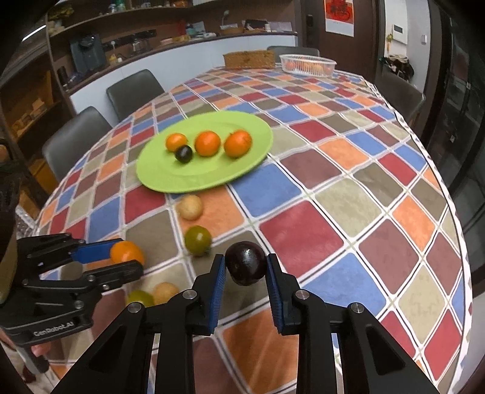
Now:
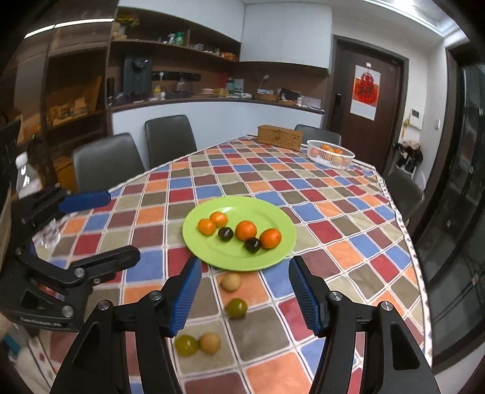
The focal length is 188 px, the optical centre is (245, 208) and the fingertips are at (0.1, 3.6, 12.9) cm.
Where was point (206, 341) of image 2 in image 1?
[160, 293]
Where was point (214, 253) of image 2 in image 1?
[171, 178]
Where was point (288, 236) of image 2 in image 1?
[260, 137]
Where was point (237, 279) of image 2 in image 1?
[194, 202]
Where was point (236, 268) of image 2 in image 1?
[197, 187]
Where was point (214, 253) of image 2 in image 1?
[171, 179]
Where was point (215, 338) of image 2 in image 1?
[170, 288]
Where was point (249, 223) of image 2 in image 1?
[208, 133]
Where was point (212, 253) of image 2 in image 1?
[168, 180]
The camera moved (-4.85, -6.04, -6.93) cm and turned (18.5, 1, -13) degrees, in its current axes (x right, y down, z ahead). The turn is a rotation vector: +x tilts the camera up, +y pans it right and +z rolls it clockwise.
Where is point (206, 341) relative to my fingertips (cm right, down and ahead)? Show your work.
Match in image 1: (160, 293)
Lens distortion: too large to triangulate
Depth by eye ≈ 17.1 cm
Right of the camera ≈ -4.4 cm
Down from the camera ≈ 15.1 cm
Offset = (right, down, depth) - fingertips = (-4.4, 15.1, 17.1) - (0.1, 3.6, 12.9) = (-4.5, 11.5, 4.2) cm
Would the fingertips close on that exact spot? no
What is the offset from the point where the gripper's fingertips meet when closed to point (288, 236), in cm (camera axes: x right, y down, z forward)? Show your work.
Match in image 1: (260, 137)
Lens distortion: too large to triangulate
Depth by eye ≈ 34.7 cm
Right of the camera ≈ 8.1 cm
Down from the camera ≈ 5.2 cm
Offset = (right, down, depth) - fingertips = (8.1, 5.2, 34.7) - (0.1, 3.6, 12.9) = (8.0, 1.6, 21.8) cm
Would the fingertips close on that exact spot? no
